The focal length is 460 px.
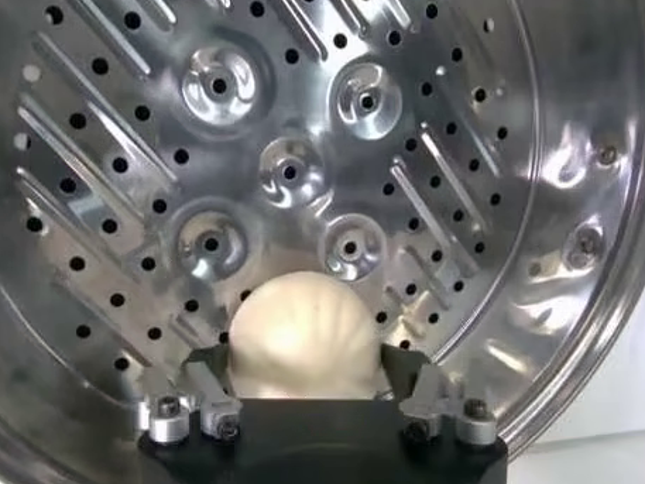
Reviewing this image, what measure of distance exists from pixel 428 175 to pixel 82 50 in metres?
0.193

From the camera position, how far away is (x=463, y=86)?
26.4 cm

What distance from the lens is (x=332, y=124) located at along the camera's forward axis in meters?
0.253

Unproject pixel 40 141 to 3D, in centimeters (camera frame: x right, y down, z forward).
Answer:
(-14.0, -5.0, 21.8)

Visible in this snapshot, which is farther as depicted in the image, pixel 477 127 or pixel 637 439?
pixel 637 439

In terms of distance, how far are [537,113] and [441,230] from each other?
0.276 feet

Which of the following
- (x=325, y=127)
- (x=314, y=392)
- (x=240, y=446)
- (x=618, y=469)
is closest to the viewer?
(x=240, y=446)

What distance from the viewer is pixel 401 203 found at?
26.5 cm

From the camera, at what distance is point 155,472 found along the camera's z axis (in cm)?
12.9

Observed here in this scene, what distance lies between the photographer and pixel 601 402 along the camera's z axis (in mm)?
562

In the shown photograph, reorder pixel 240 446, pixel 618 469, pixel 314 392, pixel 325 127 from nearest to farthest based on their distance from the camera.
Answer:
pixel 240 446 < pixel 314 392 < pixel 325 127 < pixel 618 469

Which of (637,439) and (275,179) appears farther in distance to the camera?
(637,439)

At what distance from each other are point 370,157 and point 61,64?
6.51 inches

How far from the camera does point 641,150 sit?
9.97 inches

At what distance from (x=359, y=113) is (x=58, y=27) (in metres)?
0.158

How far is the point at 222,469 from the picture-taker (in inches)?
5.05

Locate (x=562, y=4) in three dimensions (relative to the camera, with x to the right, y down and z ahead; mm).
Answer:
(124, -123, 251)

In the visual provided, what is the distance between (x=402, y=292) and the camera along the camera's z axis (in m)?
0.272

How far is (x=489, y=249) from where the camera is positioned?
10.93 inches

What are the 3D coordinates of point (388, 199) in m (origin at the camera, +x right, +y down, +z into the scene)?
(0.036, -0.024, 0.264)

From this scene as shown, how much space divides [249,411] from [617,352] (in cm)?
53.5

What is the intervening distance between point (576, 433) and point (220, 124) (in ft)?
1.769

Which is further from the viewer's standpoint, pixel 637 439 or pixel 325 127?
pixel 637 439
